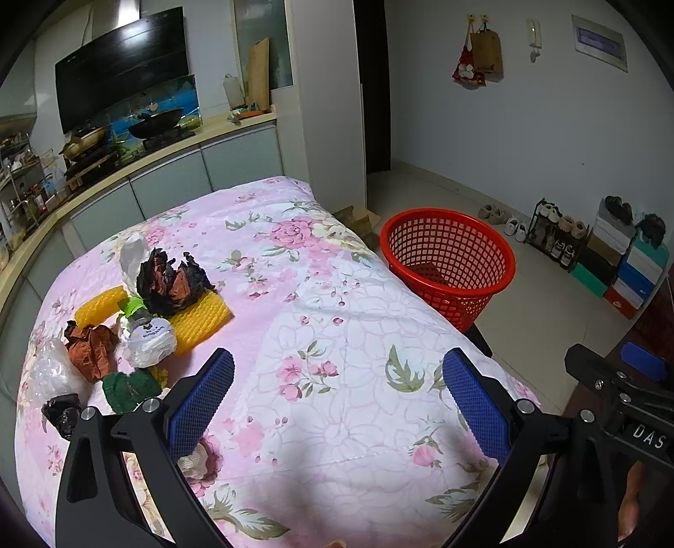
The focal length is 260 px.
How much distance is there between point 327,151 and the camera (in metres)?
1.034

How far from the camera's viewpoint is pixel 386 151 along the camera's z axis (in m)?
2.285

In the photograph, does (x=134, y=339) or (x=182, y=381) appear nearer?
(x=182, y=381)

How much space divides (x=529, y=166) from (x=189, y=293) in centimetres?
199.3

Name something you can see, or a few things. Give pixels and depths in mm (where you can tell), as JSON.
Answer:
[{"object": "dark crumpled bag", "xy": [173, 280], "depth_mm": 237}, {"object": "green scrap", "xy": [129, 385], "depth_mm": 162}, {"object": "white wrapper", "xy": [148, 341], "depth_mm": 177}, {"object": "floral cloth", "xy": [320, 337], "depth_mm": 223}, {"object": "black wad", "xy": [63, 415]}, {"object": "stove counter", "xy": [126, 160]}]

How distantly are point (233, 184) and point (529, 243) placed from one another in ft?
5.979

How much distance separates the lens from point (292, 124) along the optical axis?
95.9 cm

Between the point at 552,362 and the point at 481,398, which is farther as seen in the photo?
the point at 552,362

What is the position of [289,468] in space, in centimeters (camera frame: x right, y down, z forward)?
(-3.2, 12.9, 14.2)

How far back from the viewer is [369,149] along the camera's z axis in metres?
2.181

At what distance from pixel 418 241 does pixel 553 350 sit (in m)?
0.995

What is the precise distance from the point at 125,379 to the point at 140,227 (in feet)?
1.311

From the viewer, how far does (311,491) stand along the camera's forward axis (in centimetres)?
12.9

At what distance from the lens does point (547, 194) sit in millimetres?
1271

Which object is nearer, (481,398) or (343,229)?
(481,398)

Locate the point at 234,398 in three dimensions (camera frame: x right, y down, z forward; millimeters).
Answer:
(-83, 97, 186)

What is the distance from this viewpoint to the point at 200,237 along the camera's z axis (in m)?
0.378

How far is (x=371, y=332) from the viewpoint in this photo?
0.220 m
